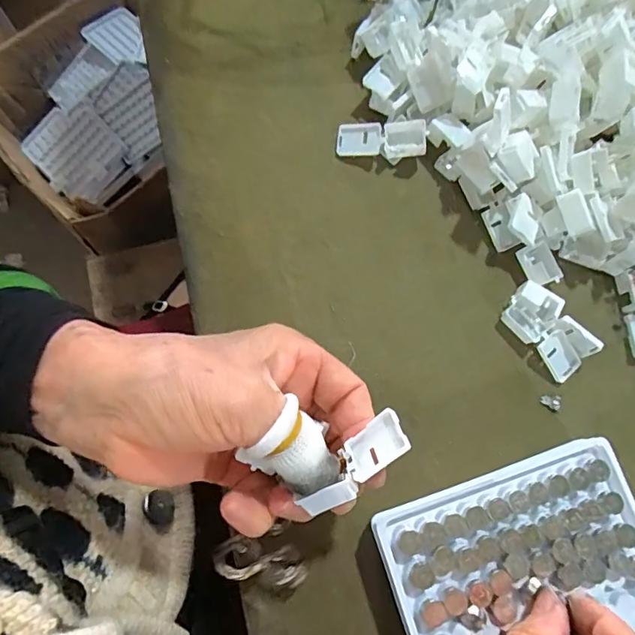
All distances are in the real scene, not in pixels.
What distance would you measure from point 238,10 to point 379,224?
0.181 m

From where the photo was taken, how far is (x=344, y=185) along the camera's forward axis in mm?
311

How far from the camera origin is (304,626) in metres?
0.251

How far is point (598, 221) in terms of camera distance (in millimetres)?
286

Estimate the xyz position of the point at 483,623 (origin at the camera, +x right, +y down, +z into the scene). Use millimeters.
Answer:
(78, 144, 229)

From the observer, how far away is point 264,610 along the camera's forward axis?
250 mm

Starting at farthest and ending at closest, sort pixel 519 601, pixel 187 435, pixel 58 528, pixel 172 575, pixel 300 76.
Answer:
1. pixel 300 76
2. pixel 172 575
3. pixel 58 528
4. pixel 519 601
5. pixel 187 435

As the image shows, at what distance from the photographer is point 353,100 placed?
1.060 ft

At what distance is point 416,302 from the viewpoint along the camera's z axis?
296 millimetres

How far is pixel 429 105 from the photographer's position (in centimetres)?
30.7

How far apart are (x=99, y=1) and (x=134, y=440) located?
2.872 feet

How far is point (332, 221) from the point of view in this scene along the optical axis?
0.305 metres

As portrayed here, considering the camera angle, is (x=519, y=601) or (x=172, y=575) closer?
(x=519, y=601)

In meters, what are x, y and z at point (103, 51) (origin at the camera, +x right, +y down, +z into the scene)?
(-0.371, -0.461, 0.844)

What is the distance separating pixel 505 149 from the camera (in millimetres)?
281

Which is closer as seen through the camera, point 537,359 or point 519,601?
point 519,601

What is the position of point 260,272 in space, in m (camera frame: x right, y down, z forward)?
(-0.034, -0.027, 0.296)

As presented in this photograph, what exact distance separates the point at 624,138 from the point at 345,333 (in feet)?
0.682

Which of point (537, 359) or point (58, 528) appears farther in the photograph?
point (537, 359)

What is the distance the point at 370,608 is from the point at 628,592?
0.128m

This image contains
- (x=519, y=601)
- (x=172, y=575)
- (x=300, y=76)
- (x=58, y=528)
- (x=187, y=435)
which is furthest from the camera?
(x=300, y=76)

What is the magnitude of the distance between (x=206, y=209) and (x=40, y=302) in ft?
0.374

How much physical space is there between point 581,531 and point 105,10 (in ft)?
3.174
